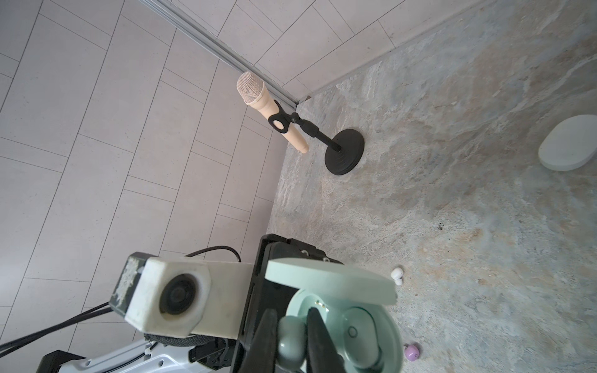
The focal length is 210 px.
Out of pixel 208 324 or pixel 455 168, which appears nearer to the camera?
pixel 208 324

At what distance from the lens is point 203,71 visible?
2.231ft

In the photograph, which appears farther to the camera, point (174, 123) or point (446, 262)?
point (174, 123)

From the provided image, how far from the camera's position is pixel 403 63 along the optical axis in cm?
47.2

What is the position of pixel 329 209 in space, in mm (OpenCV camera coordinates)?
(104, 30, 540)

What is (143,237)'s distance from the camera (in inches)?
24.08

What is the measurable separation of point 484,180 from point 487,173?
0.034ft

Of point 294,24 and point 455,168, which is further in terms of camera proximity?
point 294,24

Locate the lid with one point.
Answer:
(329, 281)

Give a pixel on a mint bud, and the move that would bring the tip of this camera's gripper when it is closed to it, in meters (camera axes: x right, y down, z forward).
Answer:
[292, 342], offset (0.001, 0.001, -0.015)

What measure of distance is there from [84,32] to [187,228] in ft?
1.76

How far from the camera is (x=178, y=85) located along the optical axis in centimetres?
64.3

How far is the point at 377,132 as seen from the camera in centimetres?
48.2

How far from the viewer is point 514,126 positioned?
0.30m

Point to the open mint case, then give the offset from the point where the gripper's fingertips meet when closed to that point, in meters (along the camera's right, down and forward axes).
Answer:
(396, 339), offset (0.046, 0.006, -0.005)

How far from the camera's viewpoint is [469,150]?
33.4 centimetres

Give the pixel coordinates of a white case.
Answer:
(570,144)

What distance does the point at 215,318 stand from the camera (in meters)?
0.15

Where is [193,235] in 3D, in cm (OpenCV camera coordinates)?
(-31.4, 11.6, 68.5)

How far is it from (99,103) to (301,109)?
59.0 centimetres

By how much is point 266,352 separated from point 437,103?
18.95 inches
